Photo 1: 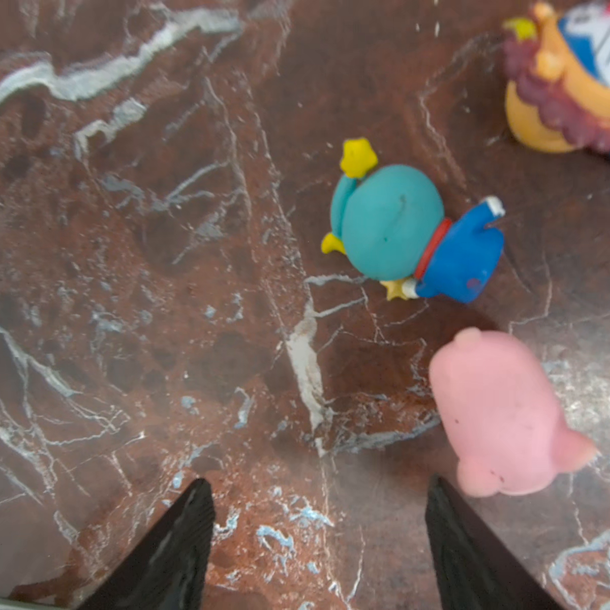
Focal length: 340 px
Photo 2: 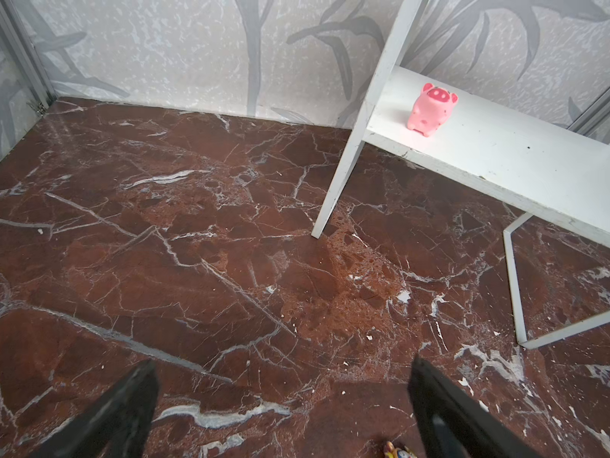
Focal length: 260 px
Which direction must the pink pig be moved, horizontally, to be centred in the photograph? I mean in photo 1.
left
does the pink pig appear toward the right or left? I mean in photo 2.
right
